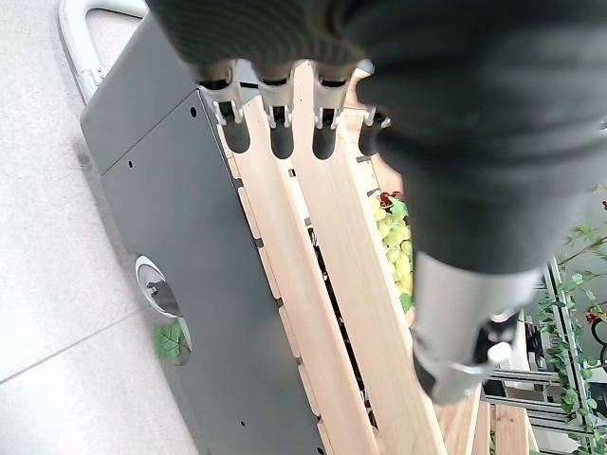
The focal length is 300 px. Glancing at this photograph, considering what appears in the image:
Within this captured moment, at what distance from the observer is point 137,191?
0.519m

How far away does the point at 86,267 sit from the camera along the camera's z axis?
0.620 m

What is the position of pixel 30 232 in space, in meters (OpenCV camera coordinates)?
(-0.532, -0.022, 0.568)

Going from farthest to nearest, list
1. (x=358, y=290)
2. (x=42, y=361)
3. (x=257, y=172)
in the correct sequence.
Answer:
(x=42, y=361) → (x=257, y=172) → (x=358, y=290)

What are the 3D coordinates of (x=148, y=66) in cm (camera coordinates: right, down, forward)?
(-22.3, -24.5, 41.2)

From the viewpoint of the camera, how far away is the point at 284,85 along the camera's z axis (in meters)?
0.130

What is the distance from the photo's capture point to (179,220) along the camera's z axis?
454mm

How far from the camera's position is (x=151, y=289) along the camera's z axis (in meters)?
0.602

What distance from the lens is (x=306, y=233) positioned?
0.964 feet

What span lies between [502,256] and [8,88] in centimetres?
89.2

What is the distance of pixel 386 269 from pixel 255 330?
22.9 cm

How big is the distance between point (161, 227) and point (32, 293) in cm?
29.7

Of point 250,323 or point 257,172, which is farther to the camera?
point 250,323

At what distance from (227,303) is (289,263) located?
0.170 meters

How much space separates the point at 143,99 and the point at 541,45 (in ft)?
1.704

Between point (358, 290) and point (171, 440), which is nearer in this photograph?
point (358, 290)

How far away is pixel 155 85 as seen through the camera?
1.355 feet

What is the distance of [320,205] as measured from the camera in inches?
10.78

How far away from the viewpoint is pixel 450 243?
0.063 metres

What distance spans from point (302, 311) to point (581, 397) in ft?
3.284

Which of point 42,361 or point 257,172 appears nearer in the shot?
point 257,172

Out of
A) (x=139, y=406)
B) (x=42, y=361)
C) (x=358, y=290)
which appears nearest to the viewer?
(x=358, y=290)

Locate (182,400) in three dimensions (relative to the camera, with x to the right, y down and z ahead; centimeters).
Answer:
(-29.8, 36.5, 70.0)
